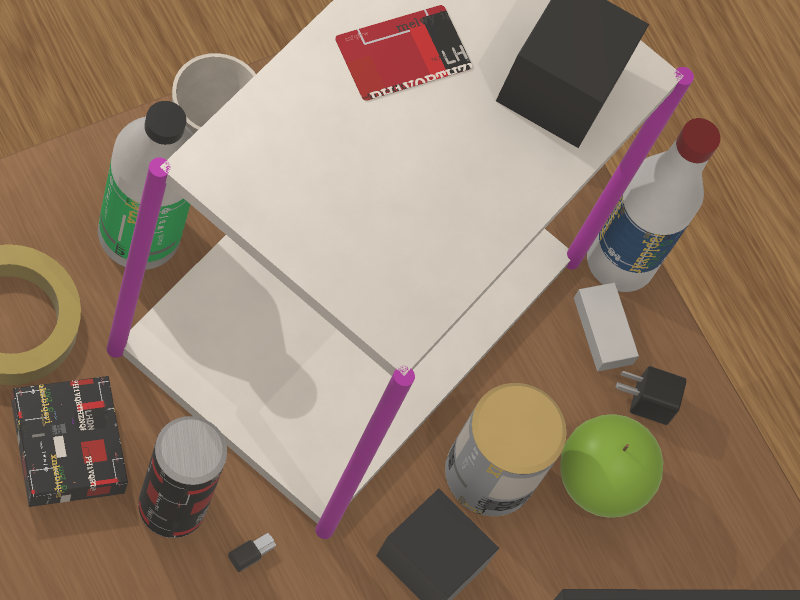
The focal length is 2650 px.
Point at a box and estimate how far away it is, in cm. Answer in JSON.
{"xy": [437, 550], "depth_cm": 203.2}
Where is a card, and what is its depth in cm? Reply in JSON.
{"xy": [403, 52], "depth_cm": 187.1}
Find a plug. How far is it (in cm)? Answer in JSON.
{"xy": [655, 394], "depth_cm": 213.1}
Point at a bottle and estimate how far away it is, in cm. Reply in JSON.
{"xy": [130, 182], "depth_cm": 200.1}
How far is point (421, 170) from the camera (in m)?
1.838
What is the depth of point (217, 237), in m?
2.154
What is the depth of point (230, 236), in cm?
180.4
